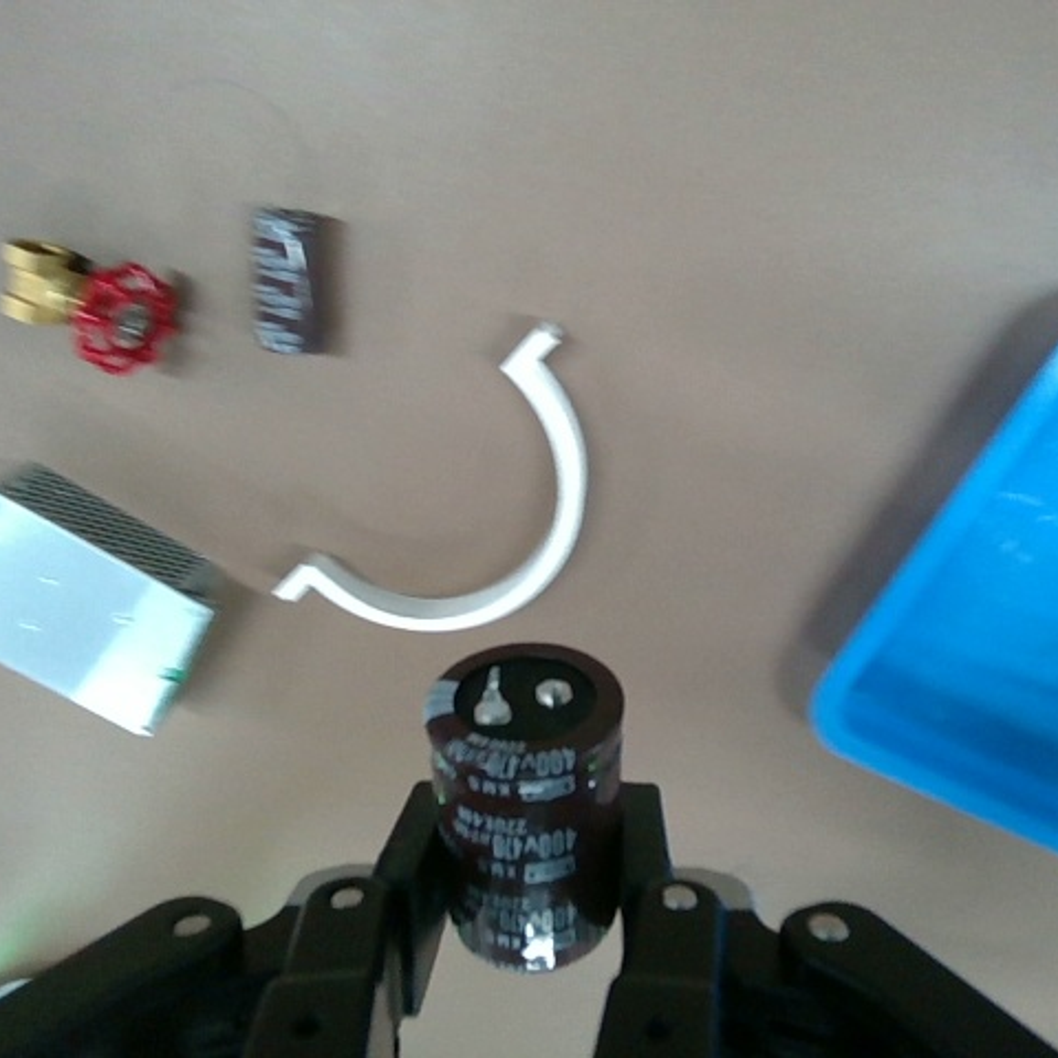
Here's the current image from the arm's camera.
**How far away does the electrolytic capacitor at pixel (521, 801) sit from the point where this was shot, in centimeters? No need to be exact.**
12 cm.

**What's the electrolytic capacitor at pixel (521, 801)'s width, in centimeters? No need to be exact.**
3 cm.

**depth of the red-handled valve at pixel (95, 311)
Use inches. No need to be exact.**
15 in.

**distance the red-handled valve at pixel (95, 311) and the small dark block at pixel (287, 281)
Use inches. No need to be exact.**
3 in.

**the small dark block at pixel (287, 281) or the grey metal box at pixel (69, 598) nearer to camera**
The small dark block.

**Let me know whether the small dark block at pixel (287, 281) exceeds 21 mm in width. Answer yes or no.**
Yes.

